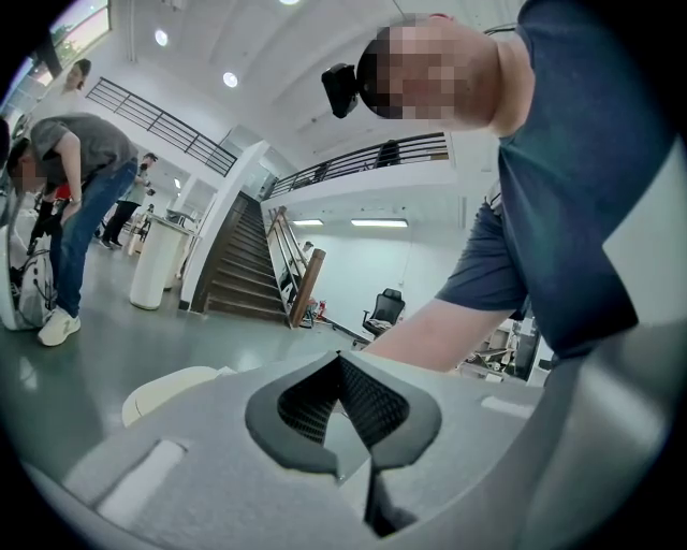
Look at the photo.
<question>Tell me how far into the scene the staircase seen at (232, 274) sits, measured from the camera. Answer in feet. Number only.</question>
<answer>7.2</answer>
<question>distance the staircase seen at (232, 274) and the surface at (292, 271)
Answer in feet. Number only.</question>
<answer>4.2</answer>
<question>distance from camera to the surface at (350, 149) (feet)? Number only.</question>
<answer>15.2</answer>
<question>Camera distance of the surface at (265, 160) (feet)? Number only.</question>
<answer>17.4</answer>
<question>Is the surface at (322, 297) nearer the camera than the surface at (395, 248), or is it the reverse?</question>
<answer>surface at (395, 248)</answer>
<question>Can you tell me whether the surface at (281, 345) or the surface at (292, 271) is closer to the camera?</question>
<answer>surface at (281, 345)</answer>
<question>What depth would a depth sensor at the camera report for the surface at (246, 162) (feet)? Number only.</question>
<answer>4.8</answer>
